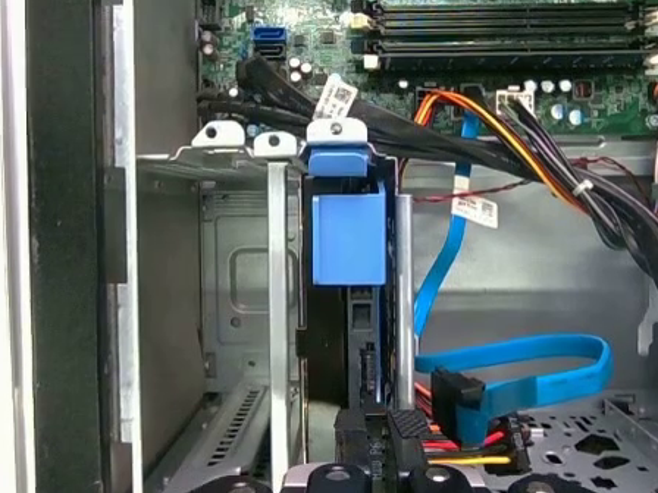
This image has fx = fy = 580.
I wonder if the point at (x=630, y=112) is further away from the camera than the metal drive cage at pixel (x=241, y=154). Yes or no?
yes

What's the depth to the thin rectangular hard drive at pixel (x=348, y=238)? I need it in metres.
In camera coordinates, the thin rectangular hard drive at pixel (x=348, y=238) has a depth of 0.169 metres.

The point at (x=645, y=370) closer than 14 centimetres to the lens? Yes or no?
no

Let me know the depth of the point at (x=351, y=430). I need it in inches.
The point at (x=351, y=430) is at a depth of 6.0 inches.

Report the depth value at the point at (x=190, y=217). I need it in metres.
The point at (x=190, y=217) sits 0.301 metres from the camera.

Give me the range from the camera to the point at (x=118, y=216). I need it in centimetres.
The point at (x=118, y=216) is at a depth of 16.0 centimetres.

